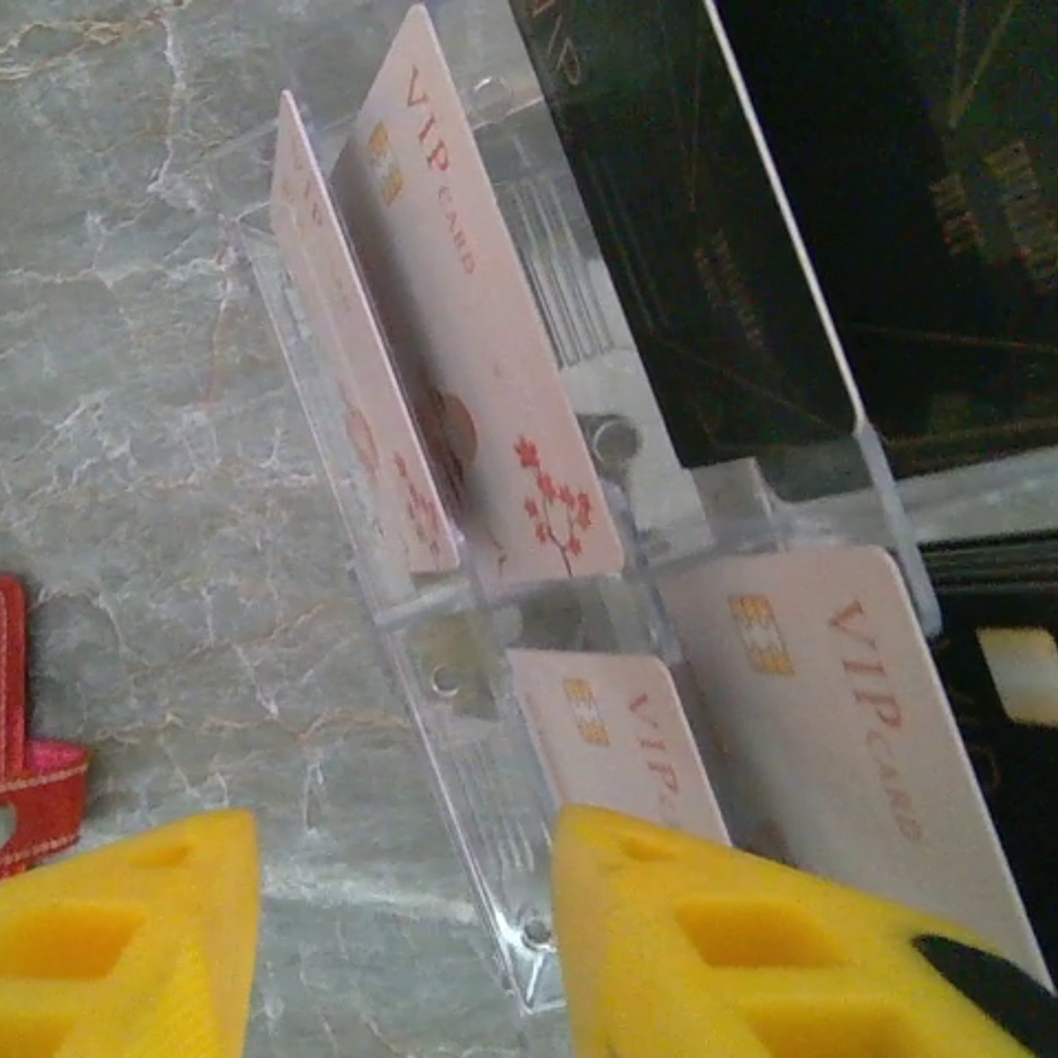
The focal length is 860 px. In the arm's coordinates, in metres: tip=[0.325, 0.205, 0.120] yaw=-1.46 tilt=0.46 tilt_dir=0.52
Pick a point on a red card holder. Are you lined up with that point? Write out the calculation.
Red card holder: pixel (27, 781)
Spot straight below the gripper: (491, 664)
Error right in the image: about -0.098 m
Error up in the image: about -0.024 m
Image right, in the arm's axes = (cos(yaw), sin(yaw)) = (cos(-1.46), sin(-1.46)) = (0.111, -0.994)
Image up, in the arm's axes = (-sin(yaw), cos(yaw)) = (0.994, 0.111)
Move = error right * image right + error up * image up = -0.098 * (0.111, -0.994) + (-0.024) * (0.994, 0.111) = (-0.035, 0.095) m
Target = tip + move = (0.325, 0.205) + (-0.035, 0.095) = (0.290, 0.300) m
Length of the move = sqrt((-0.035)^2 + 0.095^2) = 0.101 m
Lined up (within 0.02 m)? 0.101 >= 0.02, so no
